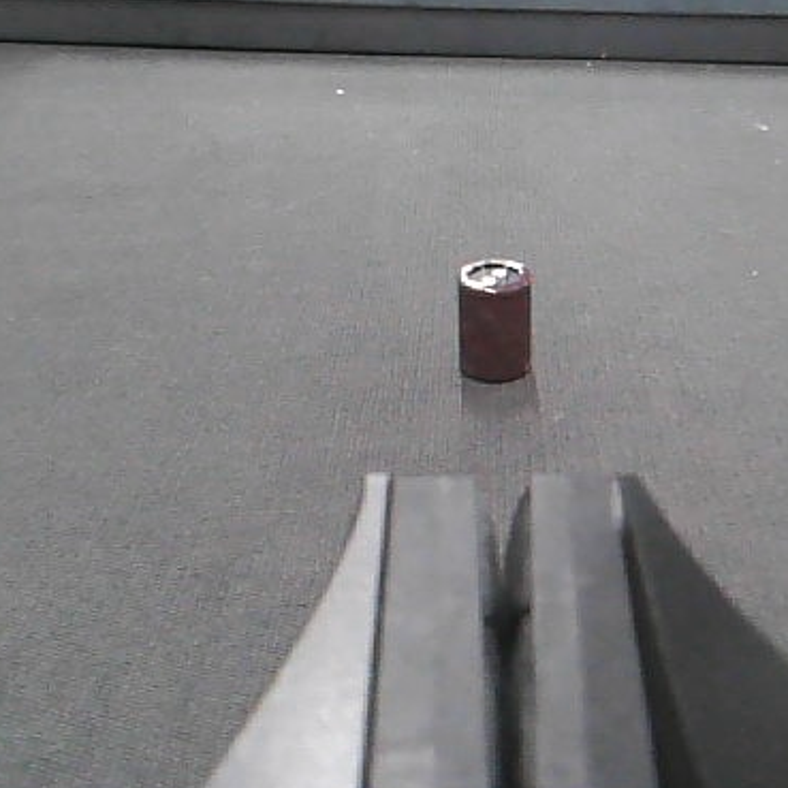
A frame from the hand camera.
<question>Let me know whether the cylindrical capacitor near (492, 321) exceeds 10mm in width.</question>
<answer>Yes.</answer>
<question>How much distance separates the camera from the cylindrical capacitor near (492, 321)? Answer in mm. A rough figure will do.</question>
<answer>Approximately 421mm.</answer>
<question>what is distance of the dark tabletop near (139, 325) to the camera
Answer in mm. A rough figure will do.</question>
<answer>It's 466mm away.</answer>
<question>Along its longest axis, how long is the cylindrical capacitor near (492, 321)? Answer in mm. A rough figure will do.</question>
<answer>My estimate is 51mm.</answer>
